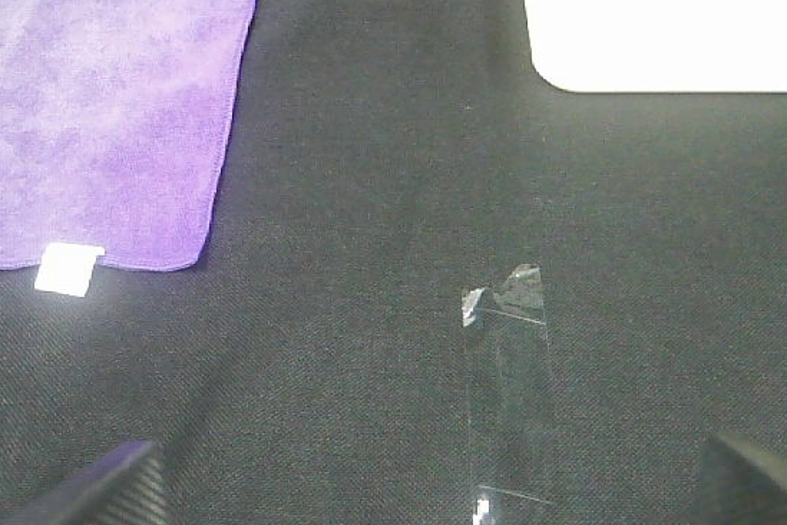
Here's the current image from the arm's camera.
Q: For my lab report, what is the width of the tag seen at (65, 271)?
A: Approximately 1.1 in.
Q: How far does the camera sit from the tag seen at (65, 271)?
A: Approximately 15.0 in.
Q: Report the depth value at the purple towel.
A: Approximately 18.1 in.
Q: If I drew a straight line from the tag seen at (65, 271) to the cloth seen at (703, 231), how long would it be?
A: Approximately 13.5 in.
